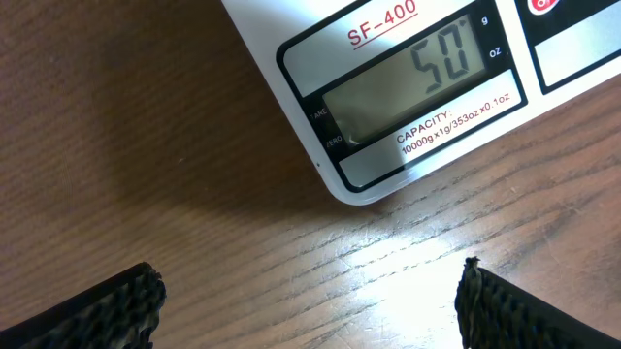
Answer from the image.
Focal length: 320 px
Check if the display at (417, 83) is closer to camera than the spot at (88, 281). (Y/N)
Y
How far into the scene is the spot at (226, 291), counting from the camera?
around 139 mm
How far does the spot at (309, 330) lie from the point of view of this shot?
around 143 mm
